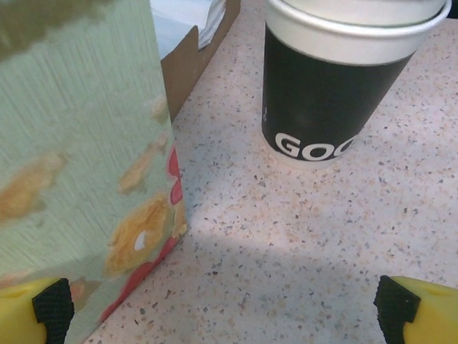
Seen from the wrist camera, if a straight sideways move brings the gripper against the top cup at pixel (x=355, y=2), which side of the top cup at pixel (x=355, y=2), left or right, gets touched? left
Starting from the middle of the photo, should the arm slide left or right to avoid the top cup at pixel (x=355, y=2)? left
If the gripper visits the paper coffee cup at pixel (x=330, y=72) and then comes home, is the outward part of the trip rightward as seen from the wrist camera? yes
